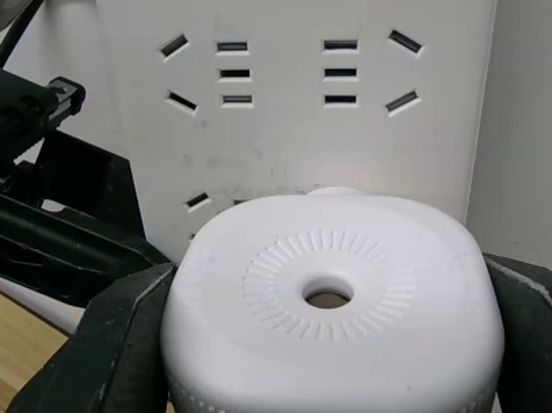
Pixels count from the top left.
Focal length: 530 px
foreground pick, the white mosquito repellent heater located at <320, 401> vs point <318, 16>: the white mosquito repellent heater located at <320, 401>
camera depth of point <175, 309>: 0.086 m
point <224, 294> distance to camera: 0.087 m
